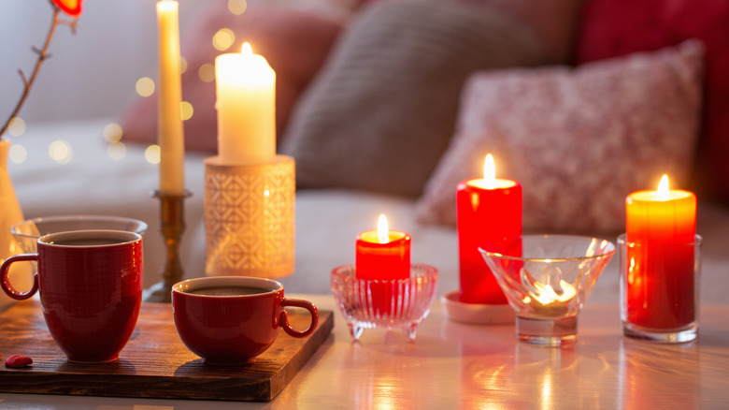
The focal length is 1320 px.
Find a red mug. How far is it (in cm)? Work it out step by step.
Position in the image: (234, 315)
Opposite edges: (174, 315), (318, 317)
Apparent span = √((318 - 174)² + (317 - 315)²) = 144 px
Real span ≈ 12.5 cm
Distance from the camera = focal length · real span / apparent span = 1320 · 12.5 / 144 = 114.6 cm
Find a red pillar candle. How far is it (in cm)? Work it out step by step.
Position in the image: (661, 259)
Opposite edges: (659, 327), (664, 175)
Apparent span = √((664 - 659)² + (327 - 175)²) = 152 px
Real span ≈ 14.6 cm
Distance from the camera = focal length · real span / apparent span = 1320 · 14.6 / 152 = 126.8 cm
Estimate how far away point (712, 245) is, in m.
1.840
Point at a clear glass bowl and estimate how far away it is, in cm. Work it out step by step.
Position in the image: (550, 283)
Opposite edges: (517, 334), (582, 236)
Apparent span = √((582 - 517)² + (334 - 236)²) = 118 px
Real span ≈ 11.3 cm
Distance from the camera = focal length · real span / apparent span = 1320 · 11.3 / 118 = 126.4 cm
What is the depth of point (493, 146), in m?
1.978
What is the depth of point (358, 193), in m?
2.220
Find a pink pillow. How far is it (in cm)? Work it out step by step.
Position in the image: (576, 137)
Opposite edges: (430, 179), (699, 103)
Apparent span = √((699 - 430)² + (179 - 103)²) = 280 px
Real span ≈ 40.8 cm
Distance from the camera = focal length · real span / apparent span = 1320 · 40.8 / 280 = 192.3 cm
